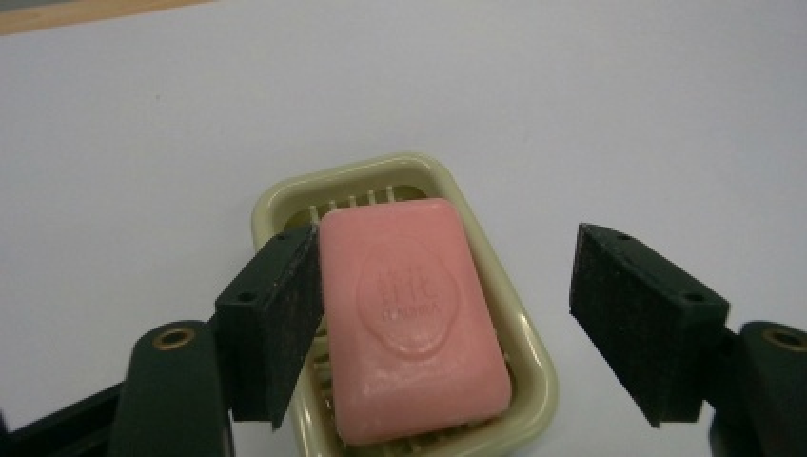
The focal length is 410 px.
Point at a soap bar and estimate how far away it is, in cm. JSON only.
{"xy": [419, 370], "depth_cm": 11.7}
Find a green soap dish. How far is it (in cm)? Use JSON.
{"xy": [398, 176], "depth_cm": 18.2}
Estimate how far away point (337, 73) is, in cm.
25.7
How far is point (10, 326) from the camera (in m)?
0.164
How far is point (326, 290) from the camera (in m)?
0.129
